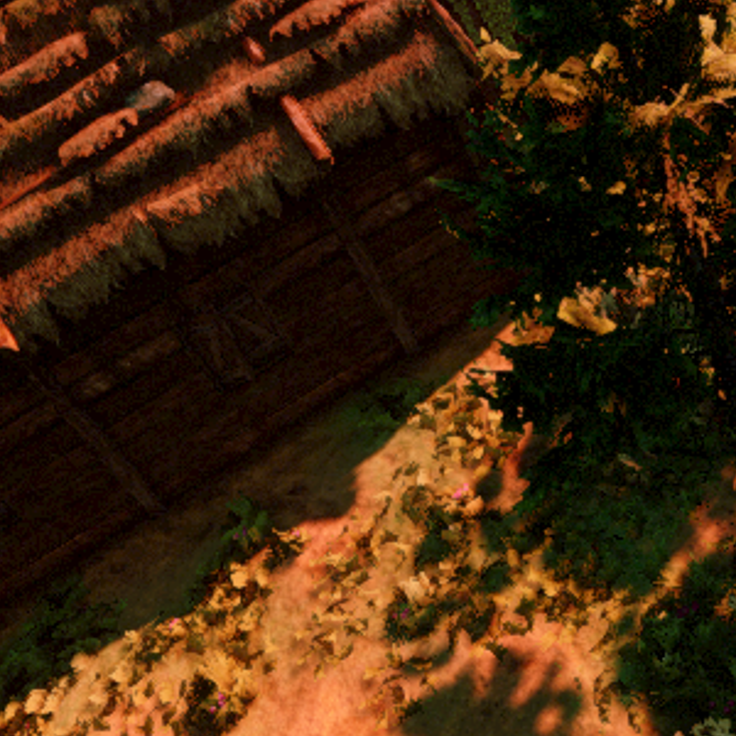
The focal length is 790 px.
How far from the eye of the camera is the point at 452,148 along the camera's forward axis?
381 inches

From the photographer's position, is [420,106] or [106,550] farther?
[106,550]

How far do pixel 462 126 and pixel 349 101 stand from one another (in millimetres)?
1466

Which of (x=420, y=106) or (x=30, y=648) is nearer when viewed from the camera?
(x=420, y=106)

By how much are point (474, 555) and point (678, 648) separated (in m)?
2.25

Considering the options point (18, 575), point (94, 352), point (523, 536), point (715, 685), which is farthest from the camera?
point (18, 575)

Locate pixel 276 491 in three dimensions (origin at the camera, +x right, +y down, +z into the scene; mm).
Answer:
(-1130, 1472, 10181)

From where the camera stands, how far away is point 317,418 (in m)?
10.9

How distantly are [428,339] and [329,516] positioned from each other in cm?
288

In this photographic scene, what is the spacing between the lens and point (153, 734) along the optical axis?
830 cm

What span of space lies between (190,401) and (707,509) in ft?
20.5

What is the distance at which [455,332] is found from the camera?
10.9 meters

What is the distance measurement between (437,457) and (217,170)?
163 inches

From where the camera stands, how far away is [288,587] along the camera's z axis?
29.4 ft

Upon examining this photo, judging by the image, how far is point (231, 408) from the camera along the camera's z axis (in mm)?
10595

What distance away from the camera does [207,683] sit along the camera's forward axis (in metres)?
8.52

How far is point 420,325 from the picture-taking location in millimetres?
10784

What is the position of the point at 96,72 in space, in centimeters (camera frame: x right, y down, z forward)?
(-327, -359, 918)

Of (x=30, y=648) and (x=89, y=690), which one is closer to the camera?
(x=89, y=690)

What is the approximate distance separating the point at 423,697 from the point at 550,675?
1159mm

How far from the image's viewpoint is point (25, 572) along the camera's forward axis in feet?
35.8

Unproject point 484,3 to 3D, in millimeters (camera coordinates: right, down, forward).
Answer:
(2204, -6901, 13930)

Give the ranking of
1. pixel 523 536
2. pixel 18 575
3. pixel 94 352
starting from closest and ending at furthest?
pixel 523 536 → pixel 94 352 → pixel 18 575
